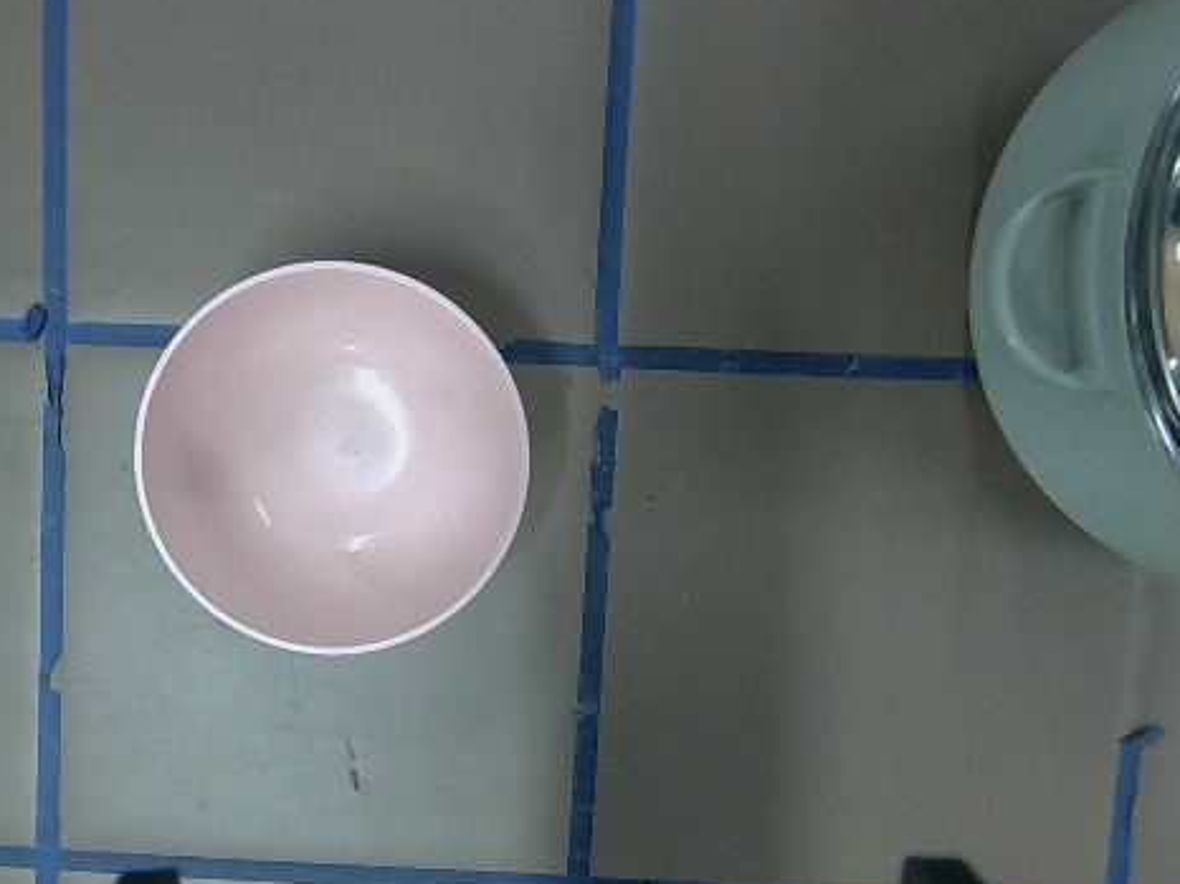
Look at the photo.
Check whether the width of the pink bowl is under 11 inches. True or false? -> True.
